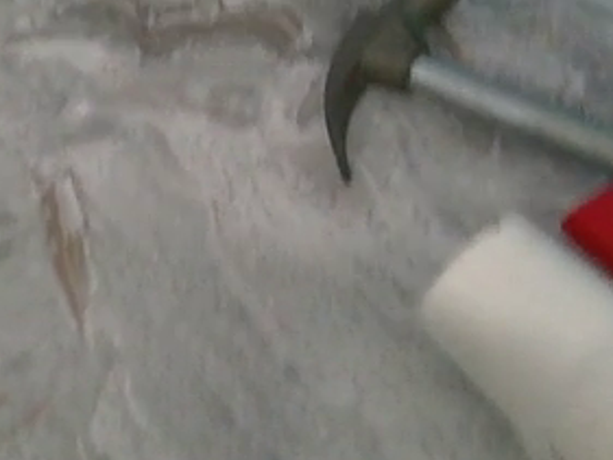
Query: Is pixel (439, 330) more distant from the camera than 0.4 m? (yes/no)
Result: No.
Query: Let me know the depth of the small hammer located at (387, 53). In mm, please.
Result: I'd estimate 226 mm.
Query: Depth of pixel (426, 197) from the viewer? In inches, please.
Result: Roughly 8.7 in.
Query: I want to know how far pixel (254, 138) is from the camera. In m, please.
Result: About 0.242 m from the camera.
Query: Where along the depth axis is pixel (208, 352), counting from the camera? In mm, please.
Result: The camera is 216 mm from pixel (208, 352).
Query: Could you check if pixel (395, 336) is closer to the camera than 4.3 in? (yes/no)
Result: No.
